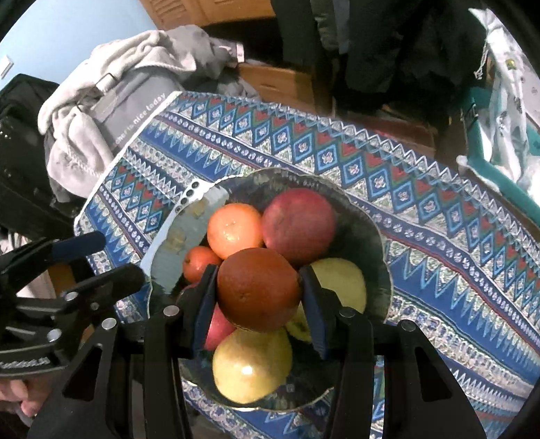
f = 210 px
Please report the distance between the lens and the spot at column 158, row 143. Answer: Roughly 35.0 centimetres
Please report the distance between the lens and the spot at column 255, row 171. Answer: Roughly 26.4 centimetres
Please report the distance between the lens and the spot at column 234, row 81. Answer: Roughly 70.1 centimetres
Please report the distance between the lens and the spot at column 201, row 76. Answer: Roughly 56.9 centimetres
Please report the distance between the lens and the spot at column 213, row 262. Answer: Roughly 21.7 centimetres
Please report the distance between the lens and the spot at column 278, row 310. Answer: Roughly 9.7 centimetres
